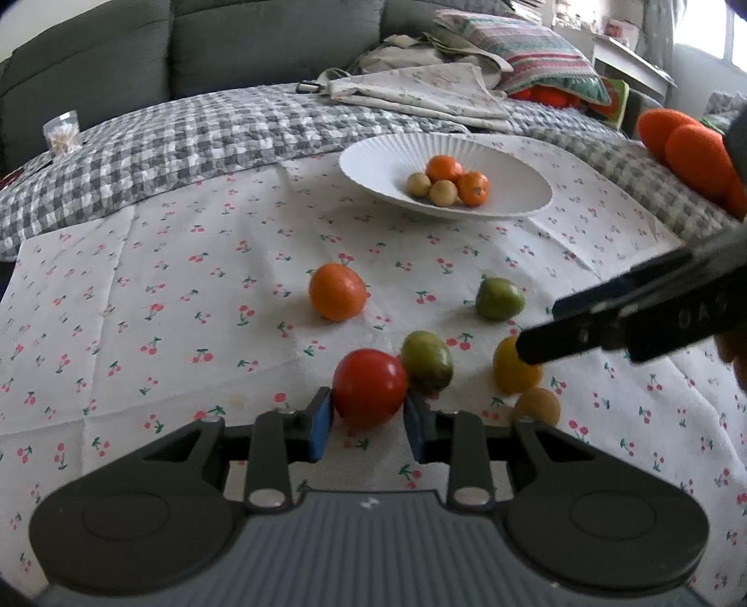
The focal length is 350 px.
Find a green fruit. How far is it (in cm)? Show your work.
Pixel: (427, 361)
Edges: (416, 331), (439, 393)
Apparent span = √((439 − 416)² + (393 − 331)²) = 66 px
Physical span ≈ 3.5 cm
Distance = focal length × physical span ÷ apparent span = 350 × 3.5 ÷ 66 = 18.6 cm
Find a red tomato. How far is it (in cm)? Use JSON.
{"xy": [370, 393], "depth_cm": 13.4}
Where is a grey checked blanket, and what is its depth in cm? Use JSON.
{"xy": [187, 145], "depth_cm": 36.1}
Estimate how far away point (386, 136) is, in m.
0.38
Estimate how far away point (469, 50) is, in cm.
57.9
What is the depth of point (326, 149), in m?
0.41
